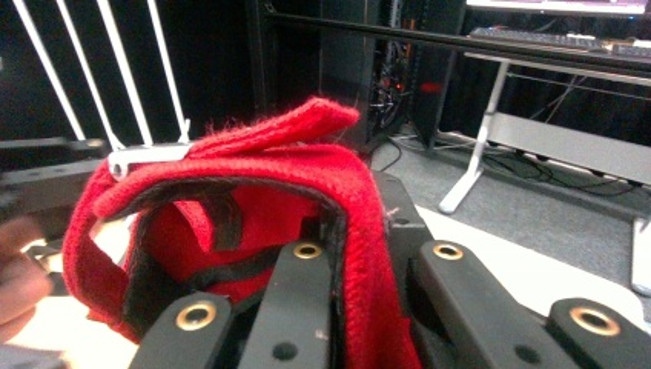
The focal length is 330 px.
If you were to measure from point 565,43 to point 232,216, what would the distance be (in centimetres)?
146.1

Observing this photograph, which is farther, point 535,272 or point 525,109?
point 525,109

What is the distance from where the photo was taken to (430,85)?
72.03 inches

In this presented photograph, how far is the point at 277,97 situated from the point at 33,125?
102.1 cm

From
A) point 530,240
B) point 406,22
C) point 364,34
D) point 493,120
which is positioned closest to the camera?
point 364,34

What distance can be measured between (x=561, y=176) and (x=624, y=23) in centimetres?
83.9

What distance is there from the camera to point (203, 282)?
13.2 cm

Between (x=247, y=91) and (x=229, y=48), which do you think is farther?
(x=247, y=91)

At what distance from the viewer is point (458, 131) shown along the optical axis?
2180 mm

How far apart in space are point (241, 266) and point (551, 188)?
2063mm

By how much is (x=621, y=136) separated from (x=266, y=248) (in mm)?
2157

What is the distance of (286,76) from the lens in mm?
1685

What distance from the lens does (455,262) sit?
6.9 centimetres

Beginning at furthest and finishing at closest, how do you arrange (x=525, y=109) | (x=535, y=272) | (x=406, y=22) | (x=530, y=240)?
(x=406, y=22), (x=525, y=109), (x=530, y=240), (x=535, y=272)

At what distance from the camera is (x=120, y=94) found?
1.065m

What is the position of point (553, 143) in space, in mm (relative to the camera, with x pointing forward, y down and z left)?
(1513, -184, -1044)

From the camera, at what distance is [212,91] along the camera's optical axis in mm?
1469

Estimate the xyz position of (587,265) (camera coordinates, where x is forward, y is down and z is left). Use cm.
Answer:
(131.8, 32.3, -104.5)

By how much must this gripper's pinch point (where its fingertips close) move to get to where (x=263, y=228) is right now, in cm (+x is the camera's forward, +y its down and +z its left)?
(2.0, 1.1, 3.3)

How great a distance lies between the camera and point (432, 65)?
1.791m

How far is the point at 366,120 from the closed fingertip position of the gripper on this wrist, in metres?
1.715

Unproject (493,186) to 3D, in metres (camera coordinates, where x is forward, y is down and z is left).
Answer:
(1.771, 0.015, -0.899)

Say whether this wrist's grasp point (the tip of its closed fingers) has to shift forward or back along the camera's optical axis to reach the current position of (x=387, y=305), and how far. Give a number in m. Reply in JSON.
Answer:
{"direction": "back", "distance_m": 0.038}

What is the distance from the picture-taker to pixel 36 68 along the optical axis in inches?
34.17

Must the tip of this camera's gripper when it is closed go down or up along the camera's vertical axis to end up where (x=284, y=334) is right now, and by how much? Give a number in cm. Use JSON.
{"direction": "down", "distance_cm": 1.7}

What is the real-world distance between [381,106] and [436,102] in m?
0.371

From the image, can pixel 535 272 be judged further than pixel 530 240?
No
